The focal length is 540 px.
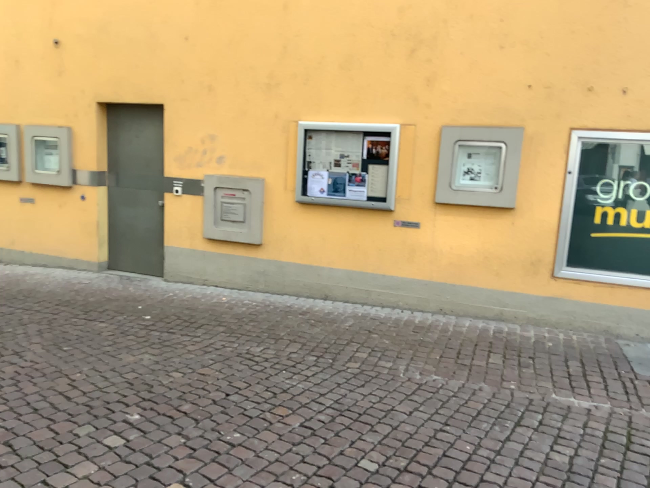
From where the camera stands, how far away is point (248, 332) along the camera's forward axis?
4770 mm

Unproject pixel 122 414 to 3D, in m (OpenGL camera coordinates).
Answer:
(-1.10, -0.94, -2.98)

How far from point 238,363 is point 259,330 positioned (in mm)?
944

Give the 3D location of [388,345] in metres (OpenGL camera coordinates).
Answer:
(0.57, -0.84, -4.45)

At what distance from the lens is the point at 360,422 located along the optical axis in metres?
3.06

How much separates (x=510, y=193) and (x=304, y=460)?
3.34 metres

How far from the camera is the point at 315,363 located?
3.99 metres

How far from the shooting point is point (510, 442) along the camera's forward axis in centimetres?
290

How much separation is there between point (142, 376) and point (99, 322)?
5.19 ft

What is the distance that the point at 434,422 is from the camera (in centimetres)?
310

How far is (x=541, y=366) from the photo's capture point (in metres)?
4.02

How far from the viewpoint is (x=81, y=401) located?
10.2ft

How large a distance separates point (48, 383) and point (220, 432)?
4.17 feet

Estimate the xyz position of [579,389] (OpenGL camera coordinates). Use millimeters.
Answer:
(1766, -985, -3650)

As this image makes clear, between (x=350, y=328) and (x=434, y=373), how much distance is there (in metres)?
1.25

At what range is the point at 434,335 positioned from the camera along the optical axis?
186 inches

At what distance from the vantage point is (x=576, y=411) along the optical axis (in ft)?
10.9
